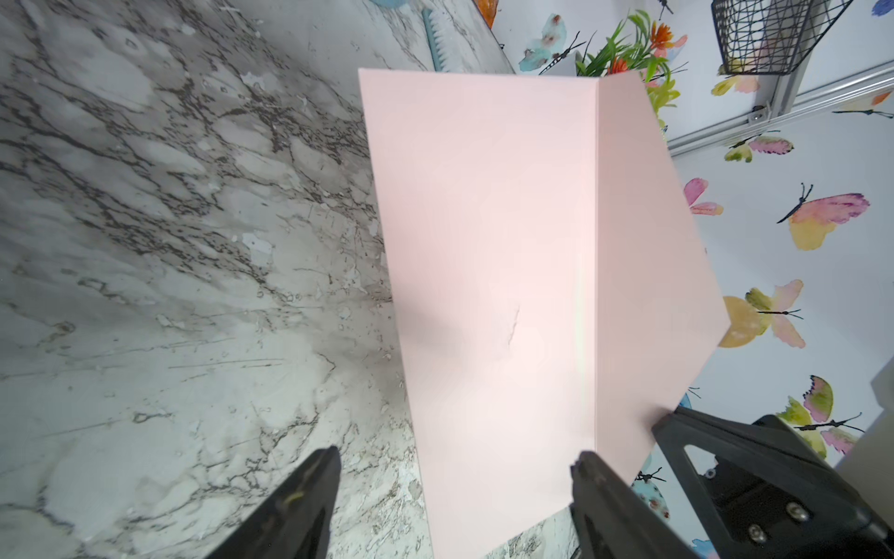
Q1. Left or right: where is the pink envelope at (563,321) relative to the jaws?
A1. Right.

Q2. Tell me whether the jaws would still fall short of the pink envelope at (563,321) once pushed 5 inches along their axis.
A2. No.

